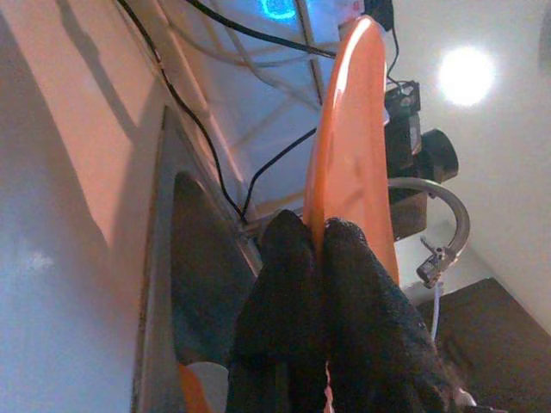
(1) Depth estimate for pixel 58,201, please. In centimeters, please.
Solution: Depth: 14.9 centimeters.
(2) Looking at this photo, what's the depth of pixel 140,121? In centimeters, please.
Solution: Depth: 28.8 centimeters.
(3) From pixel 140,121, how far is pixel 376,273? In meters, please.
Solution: They're about 0.269 meters apart.
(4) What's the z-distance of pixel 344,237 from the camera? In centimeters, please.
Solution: I'd estimate 8.3 centimeters.
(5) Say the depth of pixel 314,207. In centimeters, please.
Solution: Around 9.7 centimeters.
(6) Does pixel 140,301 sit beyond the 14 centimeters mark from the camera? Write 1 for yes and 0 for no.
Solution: 1
